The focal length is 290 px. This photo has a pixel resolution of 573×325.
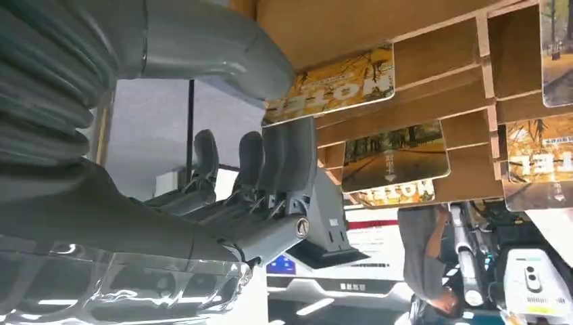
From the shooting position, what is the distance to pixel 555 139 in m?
0.162

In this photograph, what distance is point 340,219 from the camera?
135.0 centimetres

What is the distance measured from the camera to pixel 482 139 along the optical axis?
0.587ft

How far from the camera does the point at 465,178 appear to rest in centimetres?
20.9

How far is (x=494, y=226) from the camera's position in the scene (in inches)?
67.14

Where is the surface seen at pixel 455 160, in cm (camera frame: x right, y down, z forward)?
(12.6, -0.3, 21.7)

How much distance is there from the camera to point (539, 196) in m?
0.176

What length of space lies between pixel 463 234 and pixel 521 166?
1.924 metres

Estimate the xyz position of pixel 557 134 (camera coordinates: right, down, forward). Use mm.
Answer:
(151, -17, 162)

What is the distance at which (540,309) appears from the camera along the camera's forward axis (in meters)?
1.506

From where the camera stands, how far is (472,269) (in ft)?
5.713

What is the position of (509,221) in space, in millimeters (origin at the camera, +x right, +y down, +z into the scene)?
(1269, 321, 1649)

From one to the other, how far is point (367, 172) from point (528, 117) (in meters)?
0.091

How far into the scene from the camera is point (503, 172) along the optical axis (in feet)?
0.585
